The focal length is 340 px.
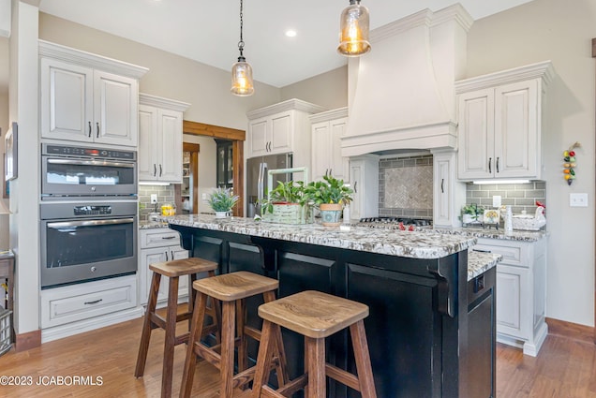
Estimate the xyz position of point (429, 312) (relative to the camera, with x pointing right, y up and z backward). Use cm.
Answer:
(53, -46, -135)

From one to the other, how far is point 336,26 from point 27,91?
2915mm

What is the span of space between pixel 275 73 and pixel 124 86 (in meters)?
2.26

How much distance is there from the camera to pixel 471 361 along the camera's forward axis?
150 cm

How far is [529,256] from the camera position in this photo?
2607 millimetres

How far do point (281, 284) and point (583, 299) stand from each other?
274 cm

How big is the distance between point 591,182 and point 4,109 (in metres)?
7.91

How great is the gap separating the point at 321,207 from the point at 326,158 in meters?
2.55

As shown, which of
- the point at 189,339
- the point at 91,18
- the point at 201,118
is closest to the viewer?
the point at 189,339

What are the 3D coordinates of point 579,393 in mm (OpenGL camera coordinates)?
(1754, -1214, -2092)

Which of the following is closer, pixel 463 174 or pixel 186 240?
pixel 186 240

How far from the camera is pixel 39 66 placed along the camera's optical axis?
2.76 metres

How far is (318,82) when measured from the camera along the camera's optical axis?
493 centimetres

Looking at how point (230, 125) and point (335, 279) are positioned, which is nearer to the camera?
point (335, 279)

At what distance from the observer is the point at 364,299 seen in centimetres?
155

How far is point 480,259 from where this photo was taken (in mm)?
1626

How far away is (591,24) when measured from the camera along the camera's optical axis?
9.39 feet

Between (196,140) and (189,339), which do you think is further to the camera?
(196,140)

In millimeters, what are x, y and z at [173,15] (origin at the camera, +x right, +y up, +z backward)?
(-1243, 1839, -3363)

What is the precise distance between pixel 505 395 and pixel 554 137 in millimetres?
2256

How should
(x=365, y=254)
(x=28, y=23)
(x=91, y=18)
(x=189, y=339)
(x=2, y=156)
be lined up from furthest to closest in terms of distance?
(x=2, y=156) → (x=91, y=18) → (x=28, y=23) → (x=189, y=339) → (x=365, y=254)

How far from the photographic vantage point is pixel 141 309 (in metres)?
3.38

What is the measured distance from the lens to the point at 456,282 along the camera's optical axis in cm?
129
